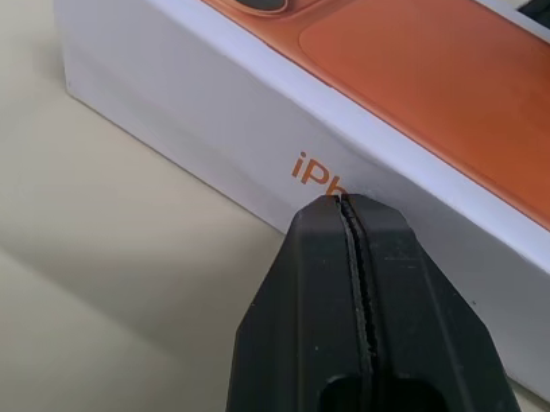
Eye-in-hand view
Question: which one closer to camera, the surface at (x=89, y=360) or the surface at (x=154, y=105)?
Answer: surface at (x=89, y=360)

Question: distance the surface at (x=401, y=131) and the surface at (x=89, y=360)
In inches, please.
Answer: 3

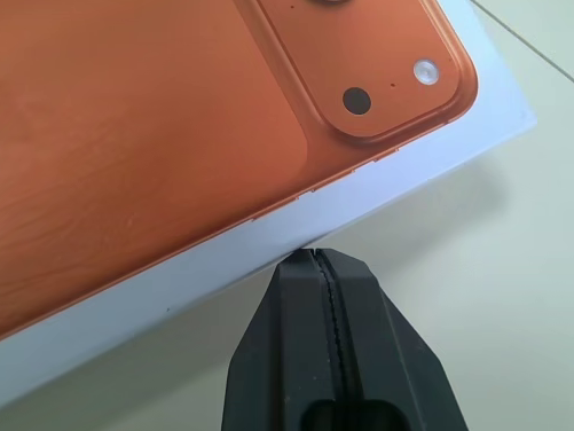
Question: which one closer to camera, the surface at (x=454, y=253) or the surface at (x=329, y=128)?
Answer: surface at (x=329, y=128)

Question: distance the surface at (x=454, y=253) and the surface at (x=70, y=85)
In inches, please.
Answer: 5

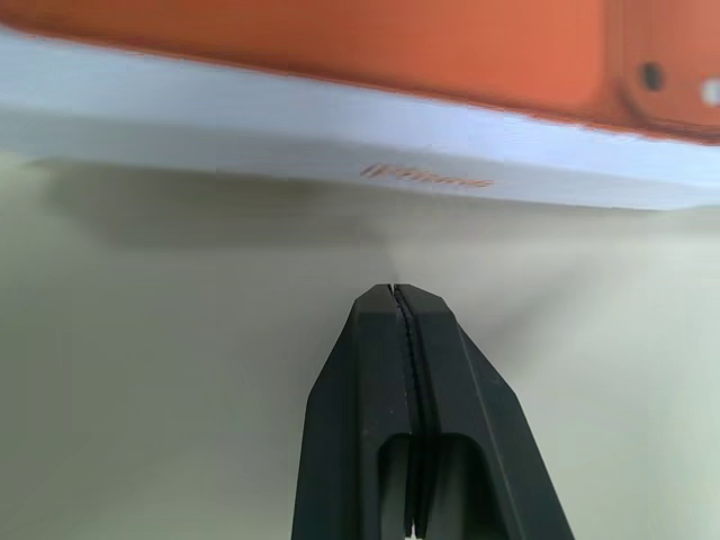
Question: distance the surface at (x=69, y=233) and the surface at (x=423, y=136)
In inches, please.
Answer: 3

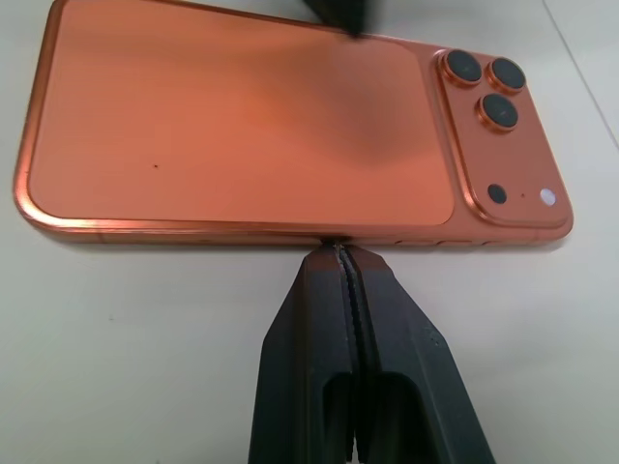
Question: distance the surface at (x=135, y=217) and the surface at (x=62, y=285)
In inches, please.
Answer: 1

